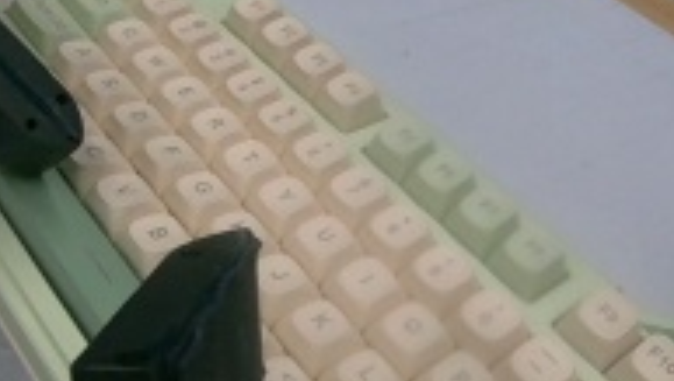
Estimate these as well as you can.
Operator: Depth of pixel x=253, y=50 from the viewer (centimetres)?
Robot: 28cm
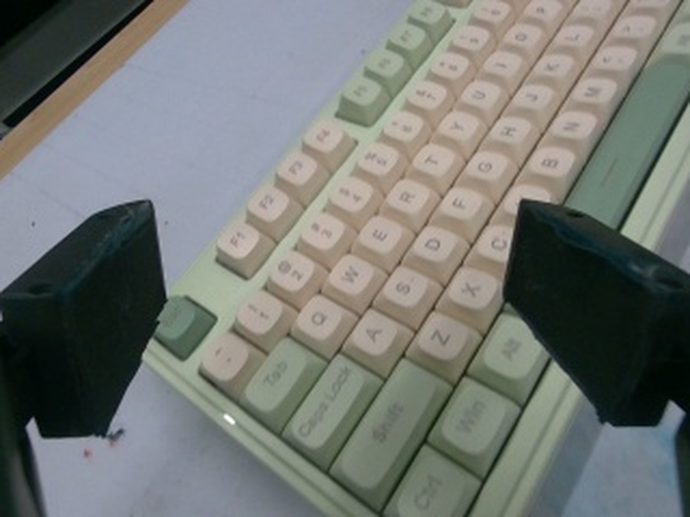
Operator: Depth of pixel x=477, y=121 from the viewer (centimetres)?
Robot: 19cm
